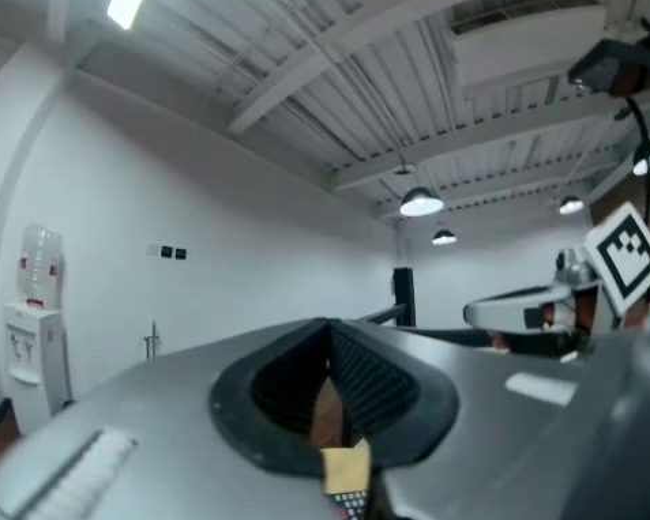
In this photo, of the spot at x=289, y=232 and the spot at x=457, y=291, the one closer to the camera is the spot at x=289, y=232.
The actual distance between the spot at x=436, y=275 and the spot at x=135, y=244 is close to 6.29 metres.
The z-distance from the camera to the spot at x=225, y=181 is 1.81 metres.
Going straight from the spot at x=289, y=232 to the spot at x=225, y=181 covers 0.98 metres.
